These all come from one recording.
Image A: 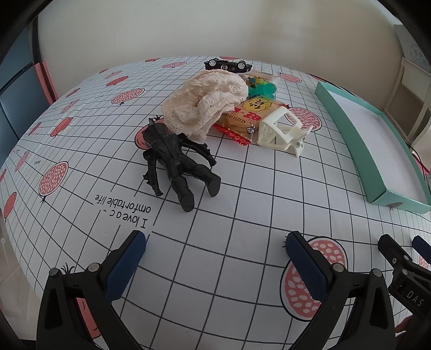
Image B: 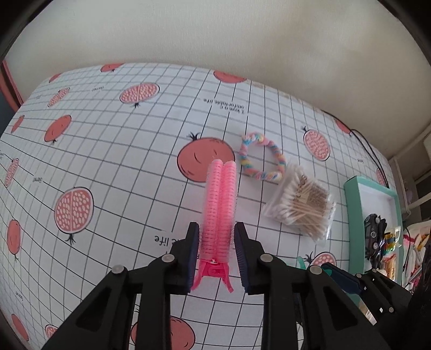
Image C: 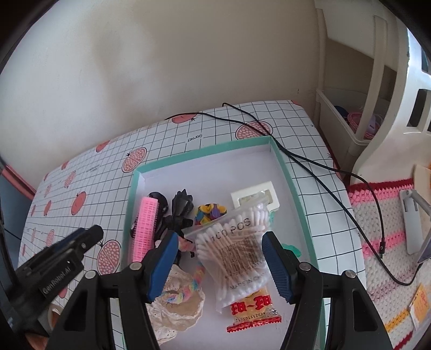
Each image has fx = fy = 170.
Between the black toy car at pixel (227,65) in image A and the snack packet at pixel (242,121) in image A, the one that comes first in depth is the snack packet.
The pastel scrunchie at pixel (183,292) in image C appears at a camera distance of 14.7 centimetres.
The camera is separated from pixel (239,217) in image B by 17.8 centimetres.
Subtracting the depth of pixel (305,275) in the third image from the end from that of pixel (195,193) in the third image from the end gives 6.7 centimetres.
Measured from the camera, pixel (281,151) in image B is 22.7 centimetres away.
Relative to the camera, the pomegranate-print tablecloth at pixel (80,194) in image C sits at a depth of 32.1 centimetres.
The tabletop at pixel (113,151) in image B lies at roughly 18.2 centimetres from the camera.
